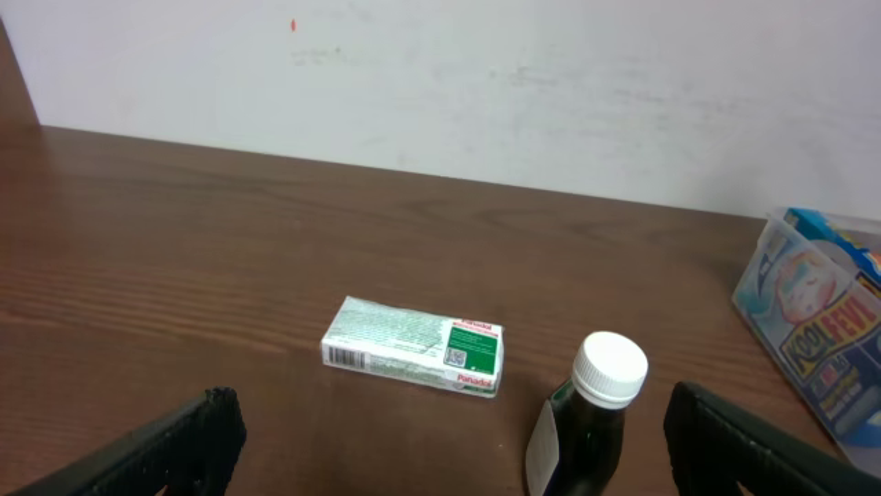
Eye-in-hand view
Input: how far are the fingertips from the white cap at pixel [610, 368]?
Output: 125mm
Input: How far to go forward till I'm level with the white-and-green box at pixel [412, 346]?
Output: 174mm
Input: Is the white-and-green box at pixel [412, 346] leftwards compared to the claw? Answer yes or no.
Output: yes
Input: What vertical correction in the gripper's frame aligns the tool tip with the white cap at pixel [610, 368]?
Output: 60mm down
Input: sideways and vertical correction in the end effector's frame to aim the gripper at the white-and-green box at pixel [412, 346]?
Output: 22mm left and 122mm down
